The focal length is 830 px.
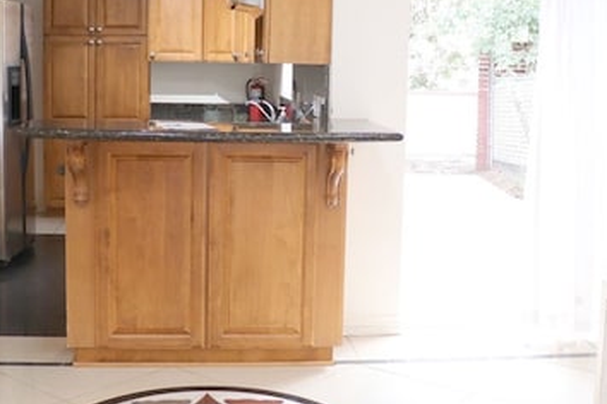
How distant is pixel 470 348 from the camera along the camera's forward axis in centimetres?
404

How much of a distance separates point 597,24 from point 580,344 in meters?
1.58

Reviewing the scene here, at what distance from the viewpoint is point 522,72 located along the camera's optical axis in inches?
172

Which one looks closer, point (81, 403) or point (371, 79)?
point (81, 403)

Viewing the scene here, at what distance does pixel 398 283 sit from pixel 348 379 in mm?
729

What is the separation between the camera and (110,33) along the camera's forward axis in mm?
6994

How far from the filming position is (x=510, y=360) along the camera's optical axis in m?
3.91

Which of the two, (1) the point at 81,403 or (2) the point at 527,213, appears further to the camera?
(2) the point at 527,213

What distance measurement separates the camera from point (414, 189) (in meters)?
4.51

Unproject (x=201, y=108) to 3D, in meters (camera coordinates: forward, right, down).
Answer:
(7.26, -0.90, -0.82)

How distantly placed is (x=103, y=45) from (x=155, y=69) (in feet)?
1.61

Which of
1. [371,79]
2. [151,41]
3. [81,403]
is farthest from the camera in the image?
[151,41]

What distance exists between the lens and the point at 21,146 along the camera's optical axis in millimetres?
5675

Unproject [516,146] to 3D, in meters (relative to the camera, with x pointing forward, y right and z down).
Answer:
(4.41, 1.13, -0.30)

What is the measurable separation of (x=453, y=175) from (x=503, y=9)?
92 centimetres

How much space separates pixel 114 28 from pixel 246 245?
401cm

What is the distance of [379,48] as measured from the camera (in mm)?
3988

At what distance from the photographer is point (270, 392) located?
342 centimetres

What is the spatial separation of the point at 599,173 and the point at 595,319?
75 centimetres

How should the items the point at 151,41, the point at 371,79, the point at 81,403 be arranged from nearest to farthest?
the point at 81,403 < the point at 371,79 < the point at 151,41

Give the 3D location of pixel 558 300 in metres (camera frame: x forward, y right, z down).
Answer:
(4.20, 1.27, 0.49)

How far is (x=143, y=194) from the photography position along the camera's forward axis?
353 cm

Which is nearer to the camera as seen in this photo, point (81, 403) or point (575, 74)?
point (81, 403)
